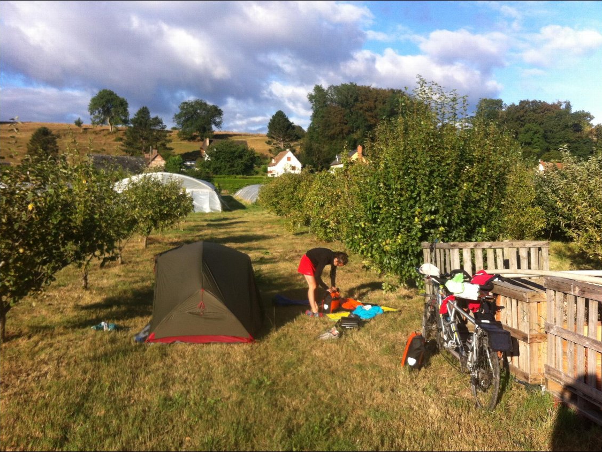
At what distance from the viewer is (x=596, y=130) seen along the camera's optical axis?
1211 inches

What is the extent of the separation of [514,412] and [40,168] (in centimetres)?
669

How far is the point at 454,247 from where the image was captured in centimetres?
665

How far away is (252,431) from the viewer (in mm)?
4297

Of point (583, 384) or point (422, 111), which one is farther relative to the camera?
point (422, 111)

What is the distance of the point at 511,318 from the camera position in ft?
16.9

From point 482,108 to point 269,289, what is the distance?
20.5ft

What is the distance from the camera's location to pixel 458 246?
664cm

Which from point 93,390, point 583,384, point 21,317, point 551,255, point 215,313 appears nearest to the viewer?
point 583,384

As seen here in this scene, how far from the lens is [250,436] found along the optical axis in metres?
4.22

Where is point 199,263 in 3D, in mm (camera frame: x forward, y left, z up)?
(7142, 1631, -605)

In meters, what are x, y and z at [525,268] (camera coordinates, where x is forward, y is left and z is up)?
(6.36, -3.21, -0.60)

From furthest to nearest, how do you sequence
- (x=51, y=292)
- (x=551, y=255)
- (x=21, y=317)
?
(x=551, y=255) > (x=51, y=292) > (x=21, y=317)

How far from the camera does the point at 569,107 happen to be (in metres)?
44.2

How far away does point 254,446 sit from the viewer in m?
4.07

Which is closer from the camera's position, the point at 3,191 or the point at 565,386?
the point at 565,386

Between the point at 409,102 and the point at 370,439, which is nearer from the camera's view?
the point at 370,439

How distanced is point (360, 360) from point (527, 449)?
251cm

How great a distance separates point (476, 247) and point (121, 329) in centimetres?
576

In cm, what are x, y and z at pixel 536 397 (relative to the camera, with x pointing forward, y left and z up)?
(469, -248, -181)

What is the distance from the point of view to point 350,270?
13413mm

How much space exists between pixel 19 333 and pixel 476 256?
7175mm

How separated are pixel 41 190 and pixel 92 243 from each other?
145cm
